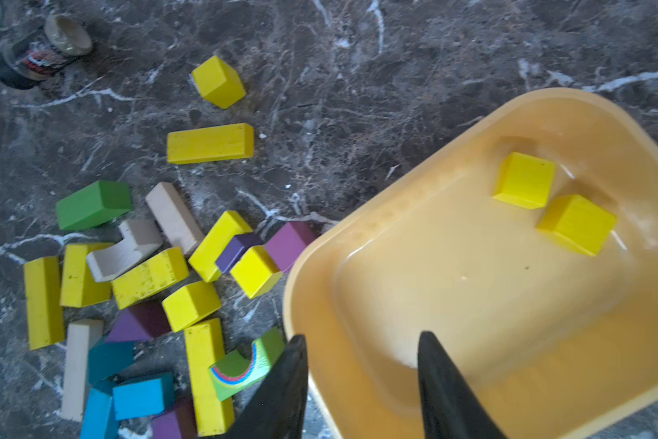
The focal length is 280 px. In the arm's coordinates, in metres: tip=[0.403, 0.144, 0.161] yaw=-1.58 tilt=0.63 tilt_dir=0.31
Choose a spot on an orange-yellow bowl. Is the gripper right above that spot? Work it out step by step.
Orange-yellow bowl: pixel (395, 189)
Going straight down, the gripper lands at: (400, 277)
Gap right in the image ~ 0.002 m
Gap up in the image ~ 0.061 m
Image right, in the arm's axes = (cos(yaw), sin(yaw)) = (cos(-1.58), sin(-1.58)) = (-0.009, -1.000)
Image up, in the arm's axes = (-sin(yaw), cos(yaw)) = (1.000, -0.009)
Move = gap right * image right + gap up * image up = 0.002 * (-0.009, -1.000) + 0.061 * (1.000, -0.009) = (0.061, -0.003) m
Target = tip + move = (0.403, 0.144) + (0.061, -0.003) = (0.464, 0.141) m
Length of the move = sqrt(0.061**2 + (-0.003)**2) = 0.061 m
Lined up (within 0.02 m)? 0.061 >= 0.02, so no
